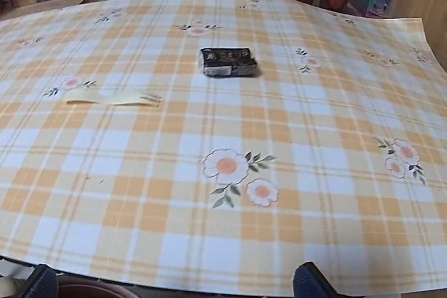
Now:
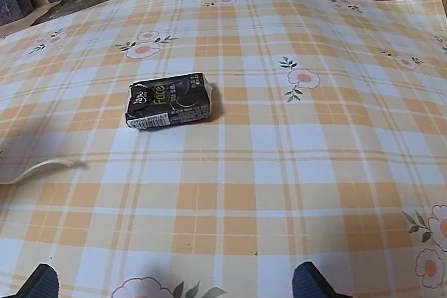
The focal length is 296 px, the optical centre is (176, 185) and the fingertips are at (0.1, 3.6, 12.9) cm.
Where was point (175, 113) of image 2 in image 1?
[236, 67]
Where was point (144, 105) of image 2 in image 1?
[215, 60]
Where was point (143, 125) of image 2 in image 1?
[214, 72]
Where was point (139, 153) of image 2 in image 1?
[210, 88]
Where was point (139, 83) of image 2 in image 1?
[207, 48]
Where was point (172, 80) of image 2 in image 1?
[229, 50]
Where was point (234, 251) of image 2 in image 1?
[277, 139]
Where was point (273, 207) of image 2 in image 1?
[297, 122]
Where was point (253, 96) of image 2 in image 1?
[279, 67]
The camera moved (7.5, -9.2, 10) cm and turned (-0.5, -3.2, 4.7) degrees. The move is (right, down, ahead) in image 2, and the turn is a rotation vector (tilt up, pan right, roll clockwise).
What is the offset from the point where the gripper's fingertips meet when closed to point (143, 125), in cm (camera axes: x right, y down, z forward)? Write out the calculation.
Match in image 1: (214, 72)
Lens distortion: small
Without the rotation = (214, 72) rotated by (0.5, 3.2, -4.7) degrees = (221, 65)
Parallax in x = 221 - 143 = 78 px
Pixels from centre = 221 - 176 = 45 px
Depth = (focal length * move right - pixels from centre * move ahead) / parallax = (296 * 7.5 - 45 * 10) / 78 = (2220 - 450) / 78 = 1770 / 78 = 22.7 cm
Right of the camera = (x - centre x) * depth / focal length = (143 - 176) * 22.7 / 296 = -2.5 cm
Down from the camera = (y - centre y) * depth / focal length = (125 - 185) * 22.7 / 296 = -4.6 cm
From the fingertips = (right, down, depth) - fingertips = (-2.5, -4.6, 22.7) - (0.1, 3.6, 12.9) = (-2.6, -8.2, 9.8) cm
Between the fingers? no
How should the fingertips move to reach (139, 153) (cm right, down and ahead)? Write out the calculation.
Match in image 1: (210, 88)
Lens distortion: small
Without the rotation = (210, 88) rotated by (0.5, 3.2, -4.7) degrees = (219, 81)
Parallax in x = 219 - 139 = 80 px
Pixels from centre = 219 - 176 = 43 px
Depth = (focal length * move right - pixels from centre * move ahead) / parallax = (296 * 7.5 - 43 * 10) / 80 = (2220 - 430) / 80 = 1790 / 80 = 22.4 cm
Right of the camera = (x - centre x) * depth / focal length = (139 - 176) * 22.4 / 296 = -2.8 cm
Down from the camera = (y - centre y) * depth / focal length = (153 - 185) * 22.4 / 296 = -2.4 cm
From the fingertips = (right, down, depth) - fingertips = (-2.8, -2.4, 22.4) - (0.1, 3.6, 12.9) = (-2.9, -6.0, 9.5) cm
Between the fingers? no
